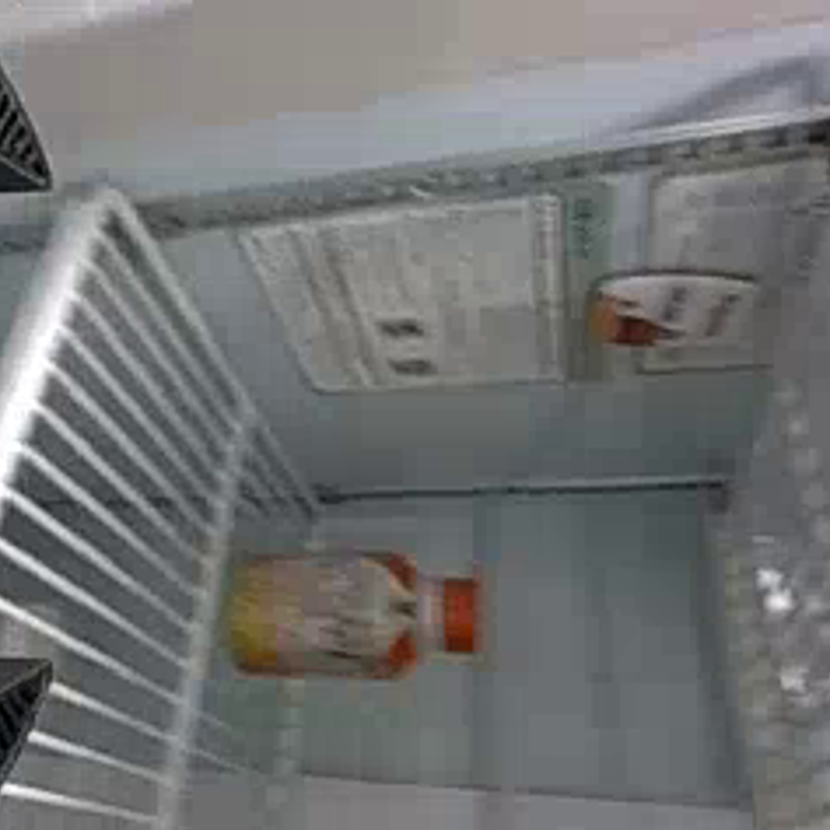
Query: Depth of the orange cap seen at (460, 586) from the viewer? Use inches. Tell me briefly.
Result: Estimated at 14.9 inches.
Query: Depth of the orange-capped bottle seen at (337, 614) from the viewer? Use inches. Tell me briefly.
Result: Estimated at 14.7 inches.
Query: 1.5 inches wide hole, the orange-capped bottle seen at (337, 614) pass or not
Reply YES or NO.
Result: NO.
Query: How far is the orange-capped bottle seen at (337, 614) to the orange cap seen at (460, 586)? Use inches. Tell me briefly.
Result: That's roughly 2.5 inches.
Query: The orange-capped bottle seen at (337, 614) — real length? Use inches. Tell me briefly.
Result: Roughly 4.8 inches at its longest.
